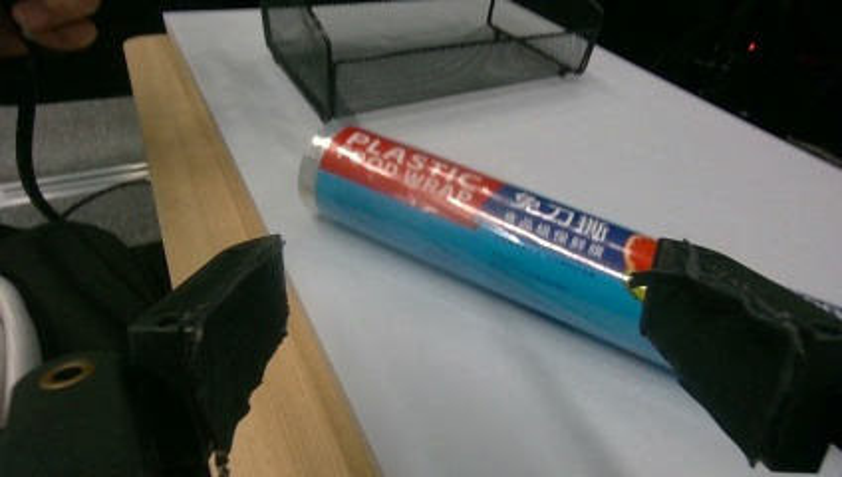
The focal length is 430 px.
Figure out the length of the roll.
185 mm or so.

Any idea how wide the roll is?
About 57 mm.

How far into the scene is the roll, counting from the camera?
About 225 mm from the camera.

